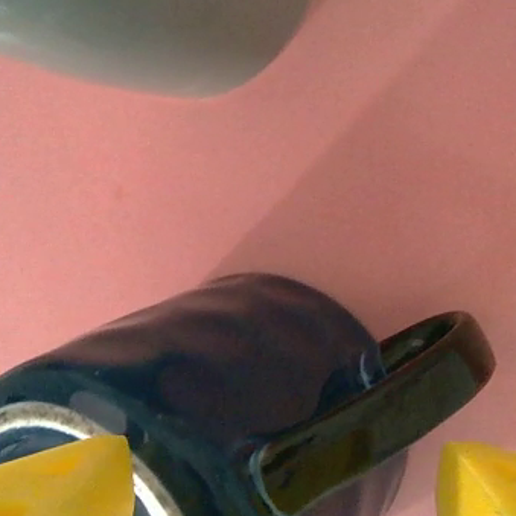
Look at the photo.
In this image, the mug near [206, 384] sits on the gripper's left.
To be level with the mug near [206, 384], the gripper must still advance 2.3 cm.
